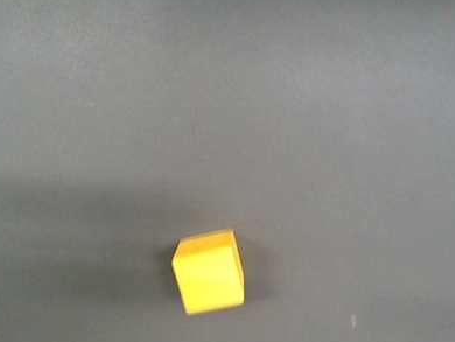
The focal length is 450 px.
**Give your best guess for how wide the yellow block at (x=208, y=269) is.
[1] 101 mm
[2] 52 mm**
2

